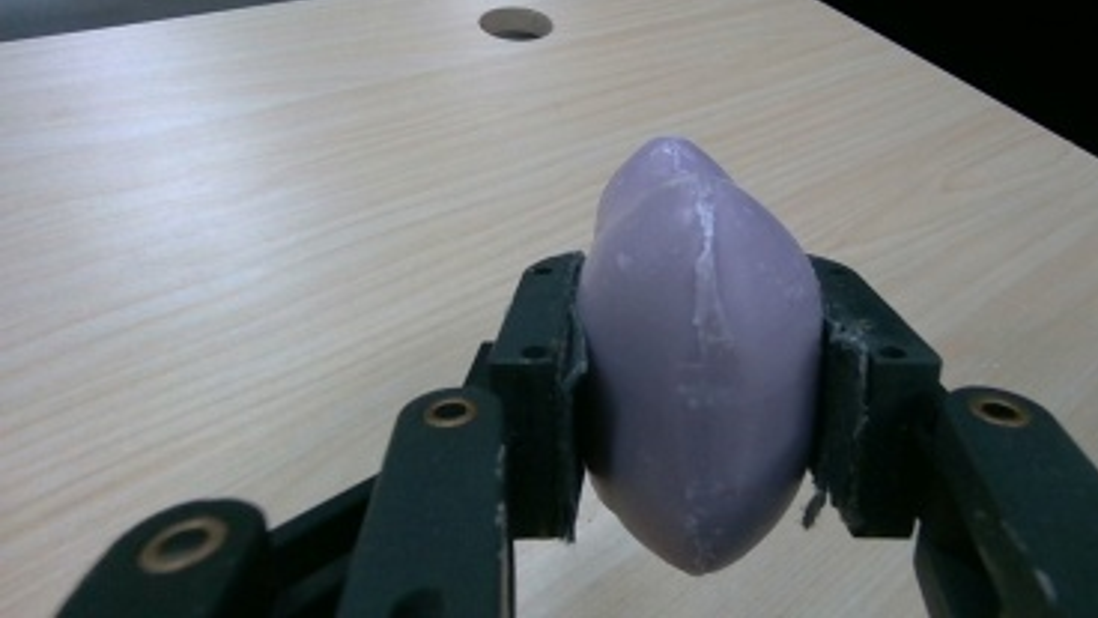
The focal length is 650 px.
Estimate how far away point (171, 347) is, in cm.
23.3
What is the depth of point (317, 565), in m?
0.063
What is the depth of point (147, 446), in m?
0.206
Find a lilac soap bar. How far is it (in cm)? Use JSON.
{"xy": [699, 297], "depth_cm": 7.1}
